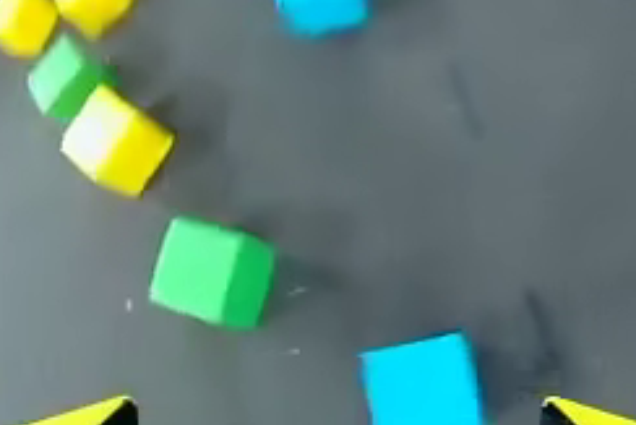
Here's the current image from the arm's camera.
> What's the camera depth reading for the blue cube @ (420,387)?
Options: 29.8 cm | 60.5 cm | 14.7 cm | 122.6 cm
14.7 cm
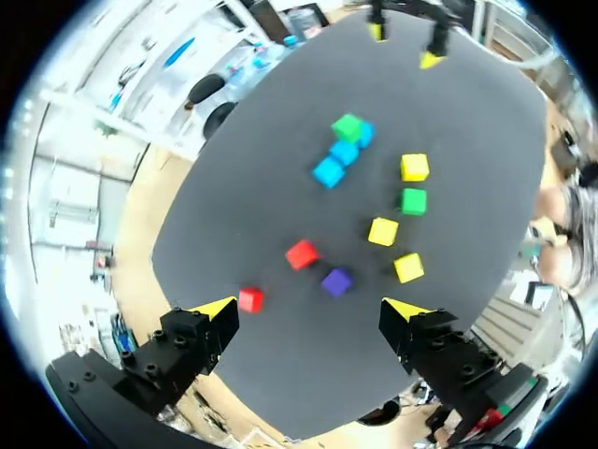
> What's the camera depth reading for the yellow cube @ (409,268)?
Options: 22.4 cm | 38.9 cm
22.4 cm
